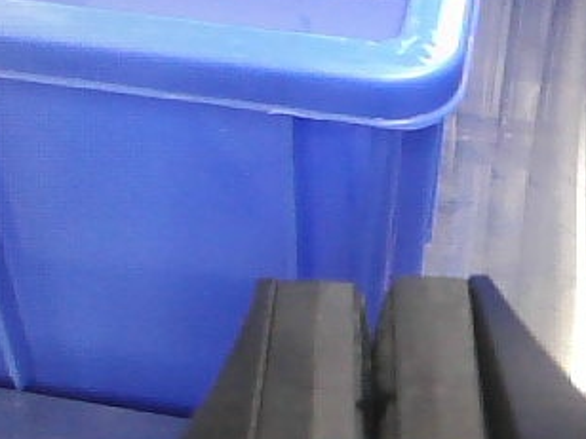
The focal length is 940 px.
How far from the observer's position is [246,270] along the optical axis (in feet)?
0.930

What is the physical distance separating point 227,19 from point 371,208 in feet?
1.055

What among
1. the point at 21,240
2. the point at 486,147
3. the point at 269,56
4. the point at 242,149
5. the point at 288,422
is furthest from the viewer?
the point at 486,147

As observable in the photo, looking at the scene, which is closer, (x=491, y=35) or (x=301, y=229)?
(x=301, y=229)

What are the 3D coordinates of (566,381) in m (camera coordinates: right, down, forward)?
(0.026, 0.015, 0.091)

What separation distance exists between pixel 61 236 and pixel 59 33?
0.266 feet

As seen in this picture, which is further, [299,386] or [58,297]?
[58,297]

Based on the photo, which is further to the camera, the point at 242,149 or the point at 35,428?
the point at 35,428

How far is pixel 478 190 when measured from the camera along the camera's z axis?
44.4cm

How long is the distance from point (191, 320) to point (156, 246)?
31 millimetres

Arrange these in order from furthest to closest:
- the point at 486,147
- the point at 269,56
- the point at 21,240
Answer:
1. the point at 486,147
2. the point at 21,240
3. the point at 269,56

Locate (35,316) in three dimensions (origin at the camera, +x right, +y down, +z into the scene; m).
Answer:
(-0.083, 0.031, 0.320)

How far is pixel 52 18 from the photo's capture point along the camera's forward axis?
0.235 meters

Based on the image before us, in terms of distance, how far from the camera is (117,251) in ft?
0.956

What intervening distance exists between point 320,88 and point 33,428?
17.0 cm

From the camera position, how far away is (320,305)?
108 mm

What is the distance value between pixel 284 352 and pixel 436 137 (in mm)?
161

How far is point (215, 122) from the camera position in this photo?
244 millimetres

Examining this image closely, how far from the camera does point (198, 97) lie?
0.230 metres

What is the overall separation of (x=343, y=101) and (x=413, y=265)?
0.089 metres

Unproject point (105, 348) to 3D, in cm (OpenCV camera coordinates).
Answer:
(-6.1, 4.1, 32.2)

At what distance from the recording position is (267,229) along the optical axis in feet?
0.884

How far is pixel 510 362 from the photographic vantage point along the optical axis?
94 mm
